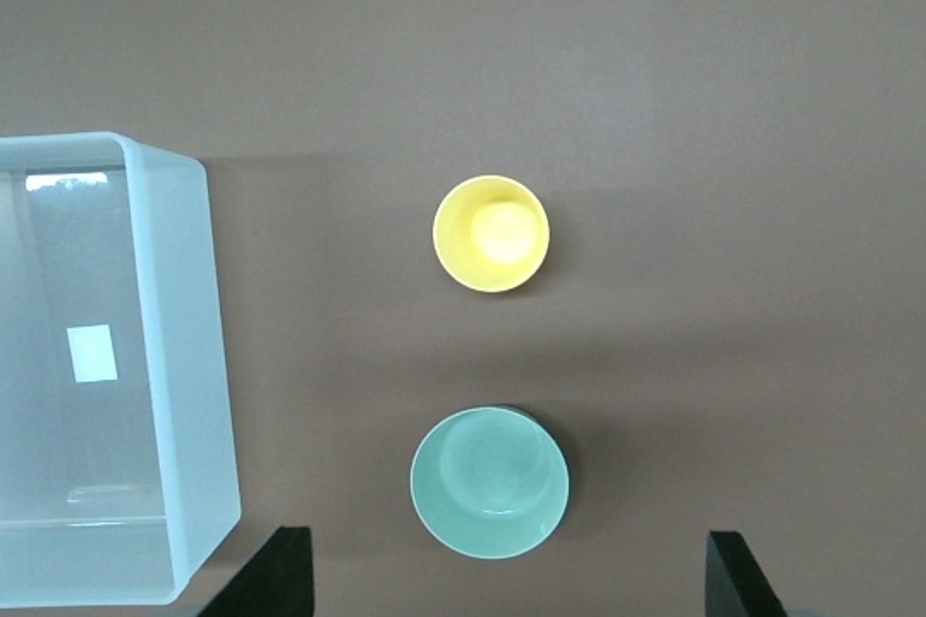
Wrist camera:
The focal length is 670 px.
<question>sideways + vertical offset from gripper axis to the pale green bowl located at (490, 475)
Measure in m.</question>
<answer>0.043 meters left, 0.124 meters down.</answer>
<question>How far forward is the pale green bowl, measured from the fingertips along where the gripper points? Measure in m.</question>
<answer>0.373 meters.</answer>
